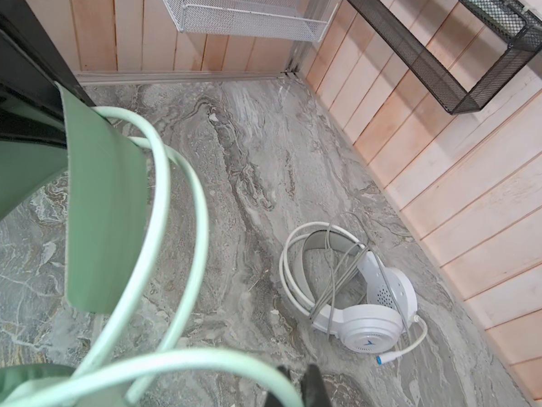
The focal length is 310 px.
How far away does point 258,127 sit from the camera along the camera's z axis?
67.4 cm

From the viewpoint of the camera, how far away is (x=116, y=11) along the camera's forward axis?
60.0 centimetres

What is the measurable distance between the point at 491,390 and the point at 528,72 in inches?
20.20

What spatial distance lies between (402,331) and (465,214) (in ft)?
1.026

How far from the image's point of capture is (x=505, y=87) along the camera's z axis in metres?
0.500

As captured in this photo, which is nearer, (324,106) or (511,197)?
(511,197)

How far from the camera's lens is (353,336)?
1.372ft

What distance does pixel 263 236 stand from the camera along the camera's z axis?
1.735ft

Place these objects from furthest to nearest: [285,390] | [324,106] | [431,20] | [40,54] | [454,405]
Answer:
1. [324,106]
2. [431,20]
3. [454,405]
4. [40,54]
5. [285,390]

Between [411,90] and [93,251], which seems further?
[411,90]

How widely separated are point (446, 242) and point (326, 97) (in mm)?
463

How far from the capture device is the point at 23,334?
0.362 m

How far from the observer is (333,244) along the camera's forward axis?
21.33 inches

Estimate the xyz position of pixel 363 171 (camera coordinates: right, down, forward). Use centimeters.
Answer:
(22.0, -7.0, 71.1)

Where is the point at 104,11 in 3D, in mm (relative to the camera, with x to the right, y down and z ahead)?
(-302, -330, 593)

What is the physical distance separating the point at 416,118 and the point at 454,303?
0.368 meters

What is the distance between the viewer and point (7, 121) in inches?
7.03
